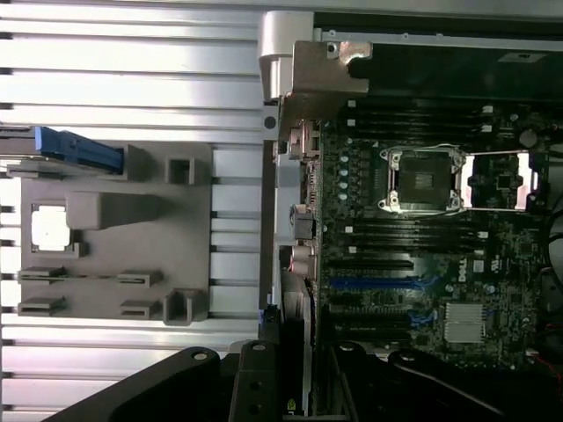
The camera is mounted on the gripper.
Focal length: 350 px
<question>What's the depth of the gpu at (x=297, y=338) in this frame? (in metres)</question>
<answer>0.128 metres.</answer>
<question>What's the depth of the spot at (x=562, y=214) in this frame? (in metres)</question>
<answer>0.396 metres.</answer>
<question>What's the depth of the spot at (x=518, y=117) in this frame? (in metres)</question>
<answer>0.382 metres.</answer>
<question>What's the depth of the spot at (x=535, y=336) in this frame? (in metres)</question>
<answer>0.392 metres.</answer>
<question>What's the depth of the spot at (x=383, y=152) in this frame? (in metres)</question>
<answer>0.381 metres.</answer>
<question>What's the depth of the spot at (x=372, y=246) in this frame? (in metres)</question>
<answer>0.385 metres.</answer>
